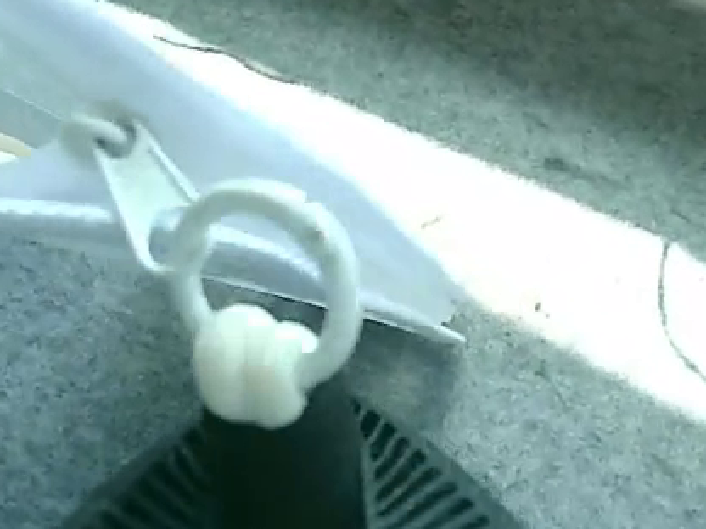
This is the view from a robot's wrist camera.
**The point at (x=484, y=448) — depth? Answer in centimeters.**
About 27.1 cm from the camera.

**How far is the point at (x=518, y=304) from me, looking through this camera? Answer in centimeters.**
I'd estimate 30.3 cm.

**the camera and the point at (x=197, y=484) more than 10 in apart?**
no

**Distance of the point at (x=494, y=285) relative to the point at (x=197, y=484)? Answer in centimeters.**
approx 22.0 cm

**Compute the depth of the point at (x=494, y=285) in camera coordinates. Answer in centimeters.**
The point at (x=494, y=285) sits about 30.8 cm away.

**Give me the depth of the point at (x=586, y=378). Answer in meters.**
0.285 m or so.

